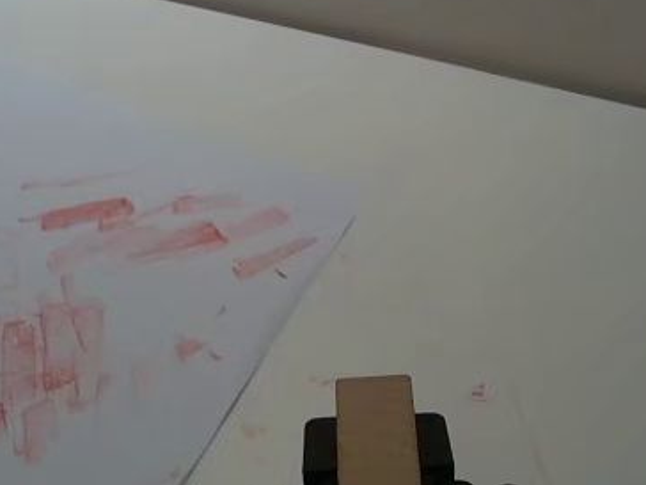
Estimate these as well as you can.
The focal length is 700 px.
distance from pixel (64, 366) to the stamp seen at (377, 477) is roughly 18.3 cm
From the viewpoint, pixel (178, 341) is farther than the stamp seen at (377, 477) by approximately 15.1 cm.
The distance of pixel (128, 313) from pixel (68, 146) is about 12.0 cm.
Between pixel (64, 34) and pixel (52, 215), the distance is 16.2 cm.
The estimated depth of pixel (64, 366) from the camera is 28.4 cm.
